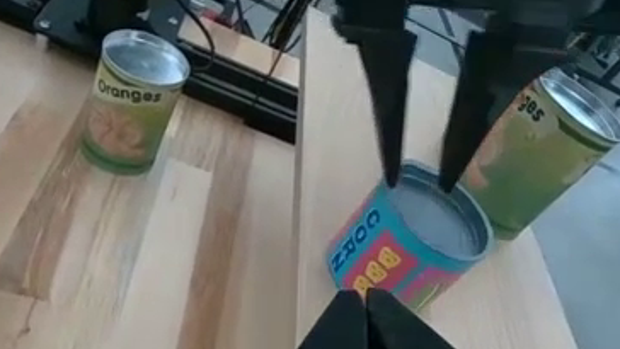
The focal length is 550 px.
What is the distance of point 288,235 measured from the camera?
20.11 inches

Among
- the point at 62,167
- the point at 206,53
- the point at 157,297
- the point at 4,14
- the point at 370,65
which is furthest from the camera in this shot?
the point at 206,53

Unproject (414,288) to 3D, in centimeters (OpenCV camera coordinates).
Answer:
(5.0, 5.5, 26.3)

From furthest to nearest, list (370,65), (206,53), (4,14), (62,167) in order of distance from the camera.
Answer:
(206,53) > (4,14) > (62,167) > (370,65)

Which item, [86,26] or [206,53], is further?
[206,53]

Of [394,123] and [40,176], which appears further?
[40,176]

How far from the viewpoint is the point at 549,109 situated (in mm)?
337

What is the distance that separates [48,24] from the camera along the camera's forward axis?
527mm

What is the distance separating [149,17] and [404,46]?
41.1 cm

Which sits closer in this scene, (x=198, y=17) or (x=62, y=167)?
(x=62, y=167)

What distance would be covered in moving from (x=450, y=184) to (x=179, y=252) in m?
0.26

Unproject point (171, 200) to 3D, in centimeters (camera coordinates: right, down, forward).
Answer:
(-12.1, 2.3, 47.6)

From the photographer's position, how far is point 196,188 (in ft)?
1.64

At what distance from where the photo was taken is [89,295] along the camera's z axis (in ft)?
1.23

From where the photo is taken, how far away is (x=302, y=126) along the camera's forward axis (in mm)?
375

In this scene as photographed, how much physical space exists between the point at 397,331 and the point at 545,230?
9.075ft

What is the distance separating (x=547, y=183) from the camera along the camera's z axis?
358 mm

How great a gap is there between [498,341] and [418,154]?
0.16 m

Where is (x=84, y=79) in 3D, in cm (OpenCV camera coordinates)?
(-21.8, -9.1, 53.6)

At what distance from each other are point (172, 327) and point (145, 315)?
0.02 meters

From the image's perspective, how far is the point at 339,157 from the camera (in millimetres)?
365

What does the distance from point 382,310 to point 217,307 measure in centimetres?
34.7

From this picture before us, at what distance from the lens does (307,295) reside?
26.8 centimetres
